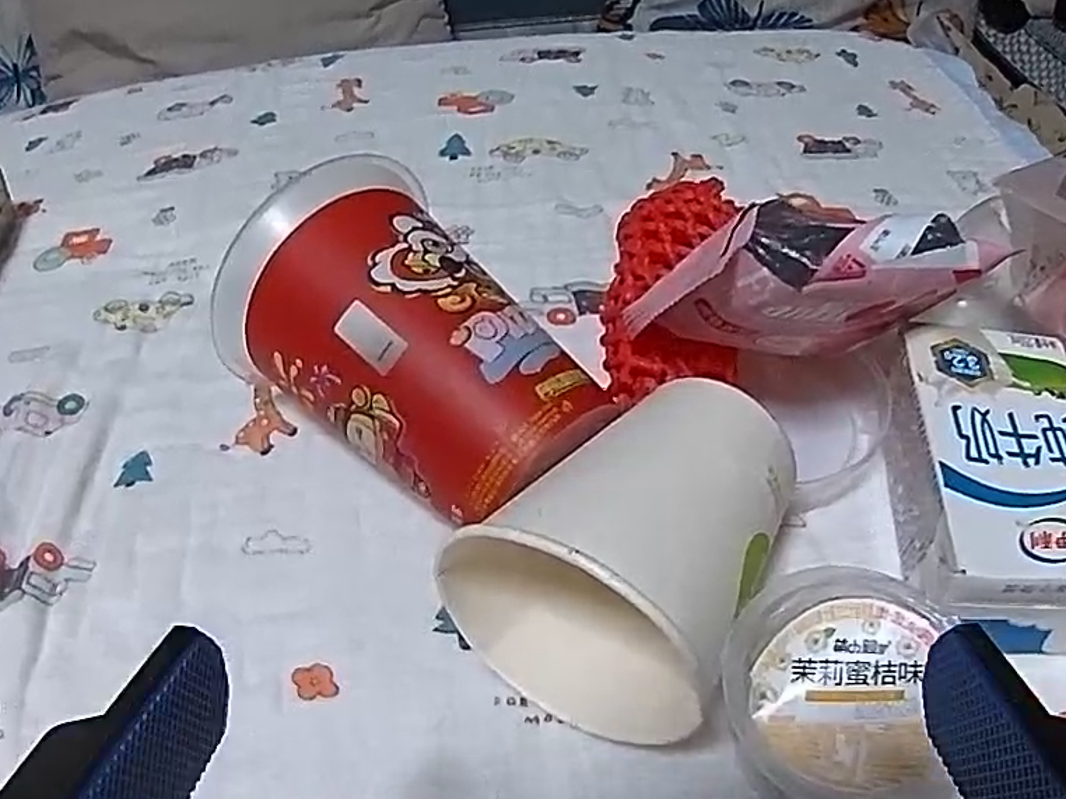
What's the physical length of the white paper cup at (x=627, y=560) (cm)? Maybe 9.6 centimetres.
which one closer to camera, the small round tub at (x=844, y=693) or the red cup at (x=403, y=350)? The small round tub is closer.
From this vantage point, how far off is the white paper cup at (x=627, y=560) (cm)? About 18.1 centimetres.
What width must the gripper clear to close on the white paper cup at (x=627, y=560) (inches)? Maybe 2.5 inches.
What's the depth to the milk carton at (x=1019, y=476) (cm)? Looks like 22.7 centimetres.
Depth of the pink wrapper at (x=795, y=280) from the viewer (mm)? Maybe 221 millimetres.
